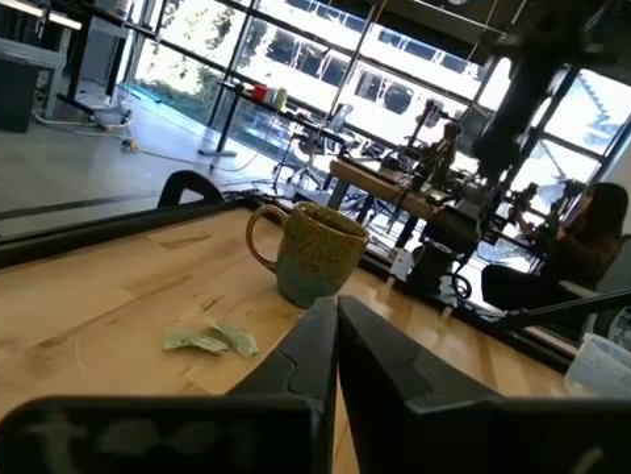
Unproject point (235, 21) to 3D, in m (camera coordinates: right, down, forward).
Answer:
(-0.827, -2.226, 4.387)

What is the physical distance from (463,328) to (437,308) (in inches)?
2.15

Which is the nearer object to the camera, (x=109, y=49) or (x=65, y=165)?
(x=65, y=165)

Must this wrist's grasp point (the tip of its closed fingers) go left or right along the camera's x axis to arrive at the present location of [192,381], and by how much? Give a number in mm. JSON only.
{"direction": "left", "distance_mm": 106}

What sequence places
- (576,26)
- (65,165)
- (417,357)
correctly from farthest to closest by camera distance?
1. (65,165)
2. (576,26)
3. (417,357)

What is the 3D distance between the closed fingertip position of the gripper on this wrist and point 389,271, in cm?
67.3

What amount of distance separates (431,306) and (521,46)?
414mm

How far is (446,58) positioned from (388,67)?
1.808 feet

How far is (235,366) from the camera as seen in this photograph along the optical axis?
379 mm

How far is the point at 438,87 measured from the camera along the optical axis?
165.50 inches

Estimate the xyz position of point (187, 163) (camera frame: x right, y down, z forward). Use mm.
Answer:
(-1262, -716, 4150)

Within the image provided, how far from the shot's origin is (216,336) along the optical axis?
0.41m

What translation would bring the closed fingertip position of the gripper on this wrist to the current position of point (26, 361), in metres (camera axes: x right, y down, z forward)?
(-0.209, 0.067, 0.179)

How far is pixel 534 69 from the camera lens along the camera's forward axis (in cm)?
60.0

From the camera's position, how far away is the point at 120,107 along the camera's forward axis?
14.869 ft

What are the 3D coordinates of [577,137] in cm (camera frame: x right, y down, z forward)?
(249.1, -94.4, 411.4)

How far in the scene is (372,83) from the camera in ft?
14.02

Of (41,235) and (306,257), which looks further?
(306,257)

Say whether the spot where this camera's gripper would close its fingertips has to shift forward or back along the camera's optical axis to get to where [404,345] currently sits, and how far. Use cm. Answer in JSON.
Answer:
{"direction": "back", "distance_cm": 3.2}

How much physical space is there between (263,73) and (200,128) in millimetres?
927

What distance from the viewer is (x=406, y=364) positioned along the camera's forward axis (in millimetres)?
69

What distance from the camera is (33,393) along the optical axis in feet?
0.88

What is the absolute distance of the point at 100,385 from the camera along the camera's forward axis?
0.30 m

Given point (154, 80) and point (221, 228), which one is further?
point (154, 80)

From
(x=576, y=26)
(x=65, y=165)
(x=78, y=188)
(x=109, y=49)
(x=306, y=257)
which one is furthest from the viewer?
(x=109, y=49)

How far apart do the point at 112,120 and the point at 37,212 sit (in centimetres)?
222.9

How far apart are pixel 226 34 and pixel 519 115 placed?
174.45 inches
